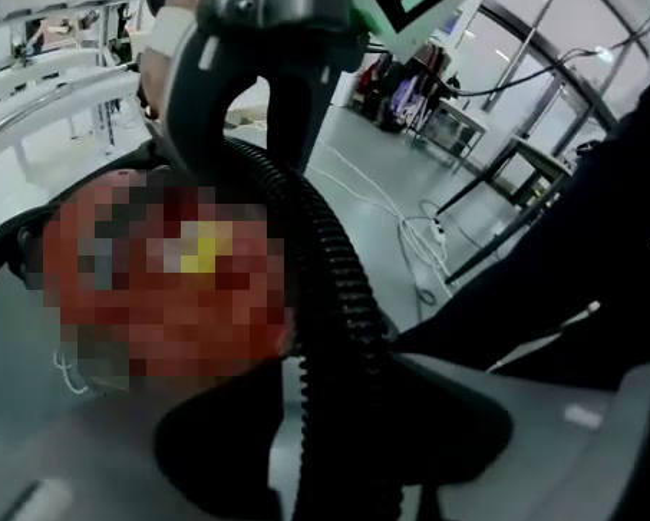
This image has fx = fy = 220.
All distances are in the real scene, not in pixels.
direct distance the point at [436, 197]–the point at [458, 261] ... 0.8 m.
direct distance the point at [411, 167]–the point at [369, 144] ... 0.5 m.
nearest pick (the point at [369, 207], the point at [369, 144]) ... The point at [369, 207].
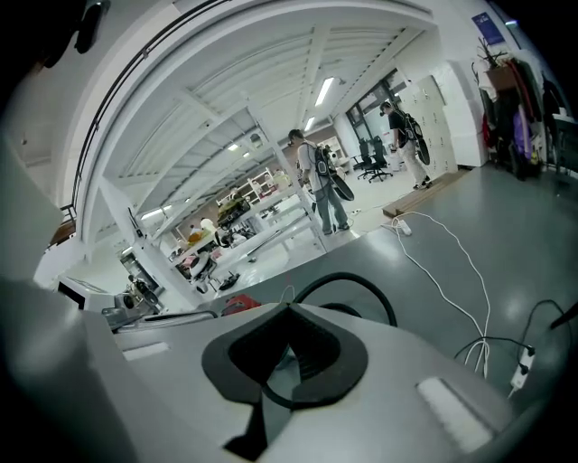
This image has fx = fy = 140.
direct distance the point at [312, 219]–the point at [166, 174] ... 1.6 m.
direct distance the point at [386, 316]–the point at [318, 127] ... 6.2 m.
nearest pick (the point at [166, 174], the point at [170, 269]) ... The point at [166, 174].
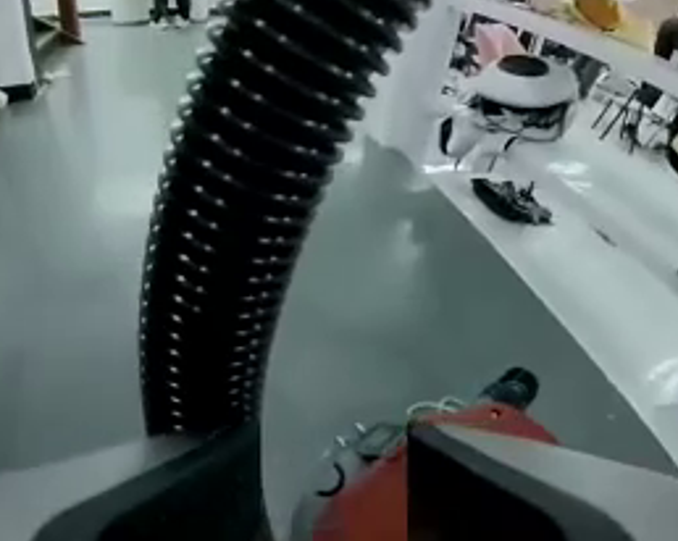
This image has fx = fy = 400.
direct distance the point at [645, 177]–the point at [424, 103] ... 0.9 m.
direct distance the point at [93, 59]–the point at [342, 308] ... 2.7 m.
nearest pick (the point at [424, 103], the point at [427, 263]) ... The point at [427, 263].
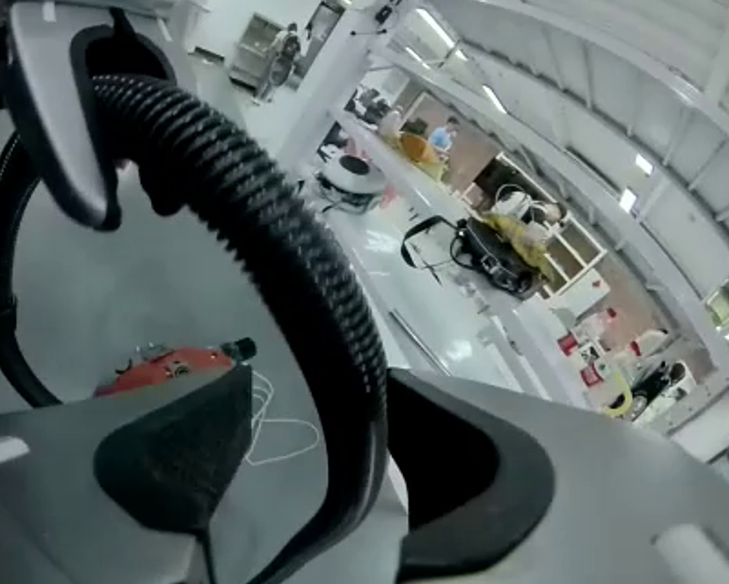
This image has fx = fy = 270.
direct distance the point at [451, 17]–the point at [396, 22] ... 0.3 m.
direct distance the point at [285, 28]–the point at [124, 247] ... 4.8 m.
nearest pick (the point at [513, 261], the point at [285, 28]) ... The point at [513, 261].
